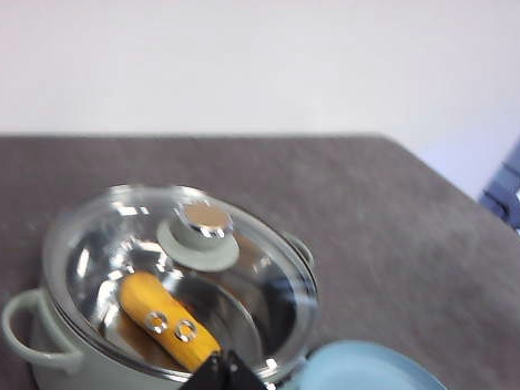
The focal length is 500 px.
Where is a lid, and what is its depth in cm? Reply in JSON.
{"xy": [221, 260], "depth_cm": 40.3}
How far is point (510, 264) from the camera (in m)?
0.889
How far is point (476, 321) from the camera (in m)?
0.734
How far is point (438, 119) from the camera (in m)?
1.279
